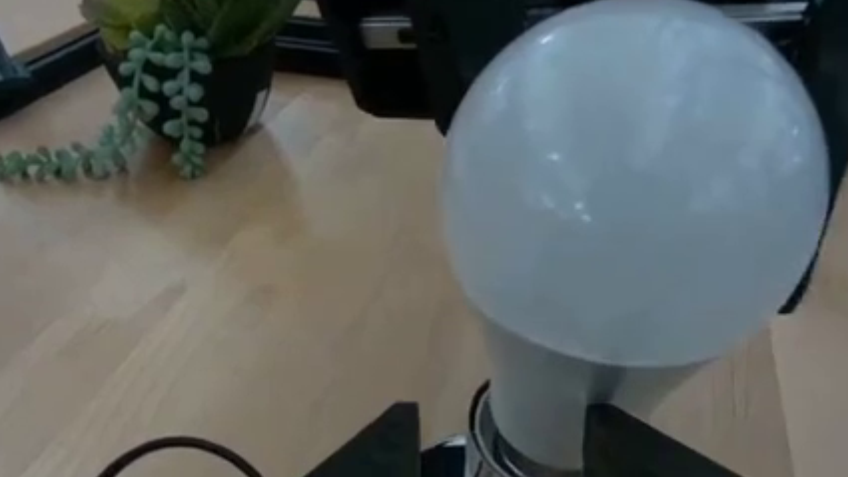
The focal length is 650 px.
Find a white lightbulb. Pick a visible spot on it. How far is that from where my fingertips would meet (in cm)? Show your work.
Where the fingertips would meet: at (500, 432), depth ≈ 11.0 cm
White lightbulb: at (637, 166), depth ≈ 7.6 cm
Forward = object depth - fingertip depth = 7.6 - 11.0 = -3.4 cm
Right of the fingertips ≈ 1.3 cm
Down from the fingertips ≈ -3.7 cm
Straight-line distance = √(forward² + right² + down²) = √((-3.4)² + 1.3² + (-3.7)²) = 5.2 cm
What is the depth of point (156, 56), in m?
0.338
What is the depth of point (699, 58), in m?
0.077
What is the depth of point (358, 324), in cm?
27.8
